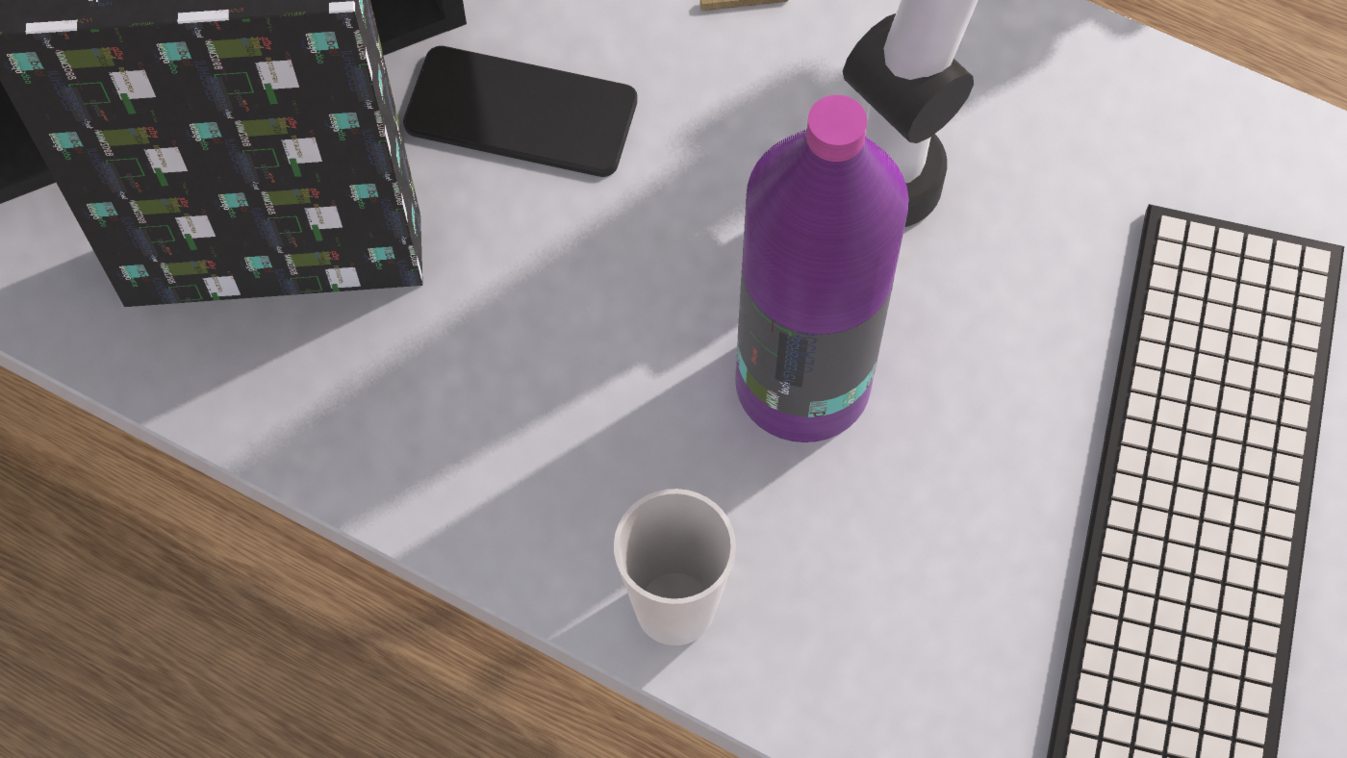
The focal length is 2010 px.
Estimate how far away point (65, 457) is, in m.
1.962
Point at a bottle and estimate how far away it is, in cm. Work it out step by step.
Pixel: (817, 274)
Edges: (741, 263), (894, 273)
Size in pixels = sqrt((894 - 741)^2 + (273 - 263)^2) = 153 px
Actual size ≈ 8.5 cm
Distance = focal length * actual size / size in pixels = 2010 * 8.5 / 153 = 111.7 cm
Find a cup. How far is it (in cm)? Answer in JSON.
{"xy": [674, 562], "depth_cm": 122.7}
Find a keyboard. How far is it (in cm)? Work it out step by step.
Pixel: (1201, 496)
Edges: (1097, 480), (1307, 518)
Size in pixels = sqrt((1307 - 1097)^2 + (518 - 480)^2) = 213 px
Actual size ≈ 13.0 cm
Distance = focal length * actual size / size in pixels = 2010 * 13.0 / 213 = 122.7 cm
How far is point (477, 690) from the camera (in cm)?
186.2
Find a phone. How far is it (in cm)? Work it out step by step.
Pixel: (521, 111)
Edges: (415, 87), (627, 133)
Size in pixels = sqrt((627 - 415)^2 + (133 - 87)^2) = 217 px
Actual size ≈ 15.1 cm
Distance = focal length * actual size / size in pixels = 2010 * 15.1 / 217 = 139.9 cm
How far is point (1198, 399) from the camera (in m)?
1.274
